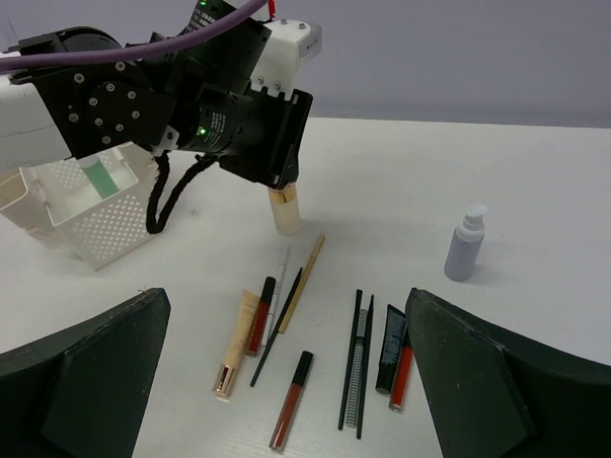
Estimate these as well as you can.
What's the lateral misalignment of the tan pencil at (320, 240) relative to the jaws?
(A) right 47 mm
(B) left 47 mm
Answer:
A
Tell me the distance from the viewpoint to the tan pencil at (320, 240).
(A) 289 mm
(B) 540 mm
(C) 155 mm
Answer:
B
